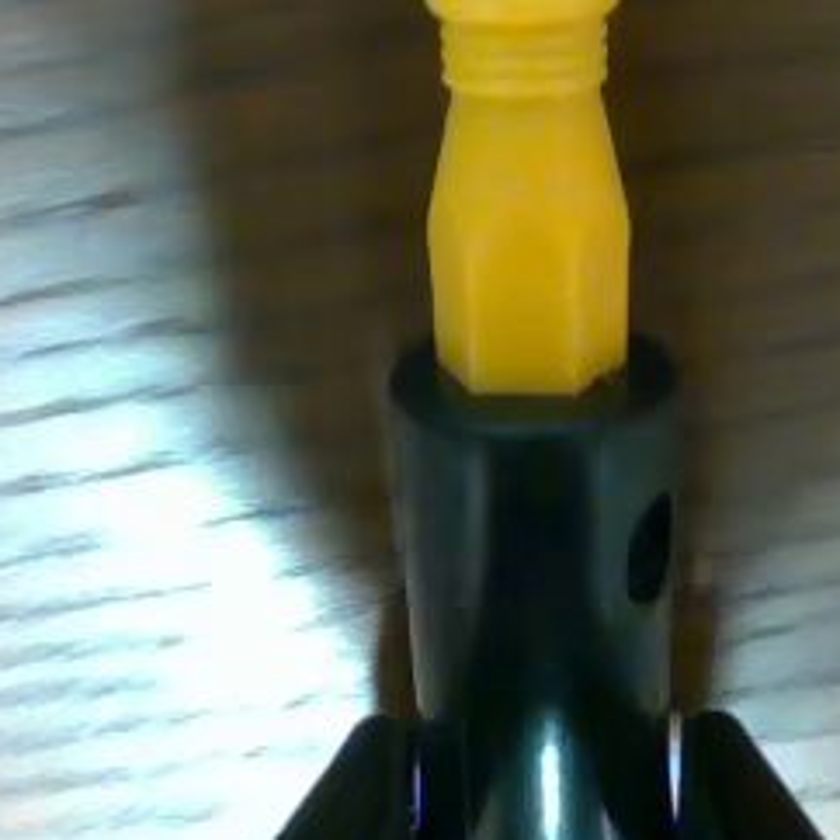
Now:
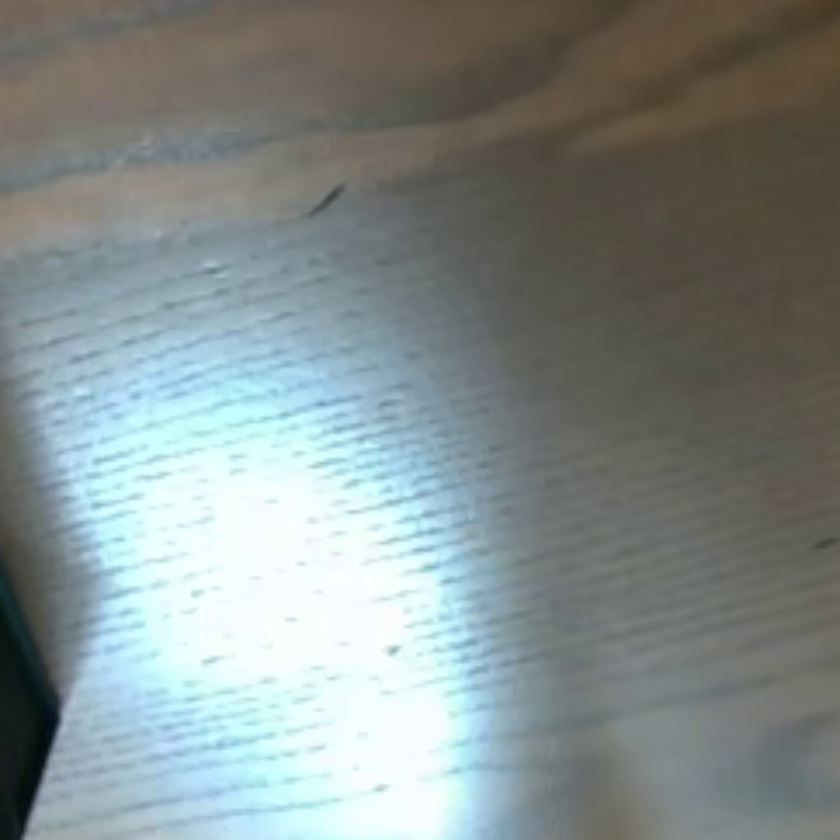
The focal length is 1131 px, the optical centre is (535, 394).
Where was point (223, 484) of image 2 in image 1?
out of view
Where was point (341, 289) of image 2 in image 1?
out of view
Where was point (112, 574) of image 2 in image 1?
out of view
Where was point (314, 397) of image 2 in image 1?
out of view
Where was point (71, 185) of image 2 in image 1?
out of view
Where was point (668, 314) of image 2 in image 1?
out of view
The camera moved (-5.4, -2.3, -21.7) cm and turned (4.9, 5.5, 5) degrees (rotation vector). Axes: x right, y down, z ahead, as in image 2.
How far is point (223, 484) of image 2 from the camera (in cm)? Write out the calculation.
Match in image 1: out of view, so can't triangulate
Depth ≈ 27.7 cm
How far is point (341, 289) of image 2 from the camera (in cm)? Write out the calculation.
Match in image 1: out of view, so can't triangulate
Depth ≈ 26.1 cm
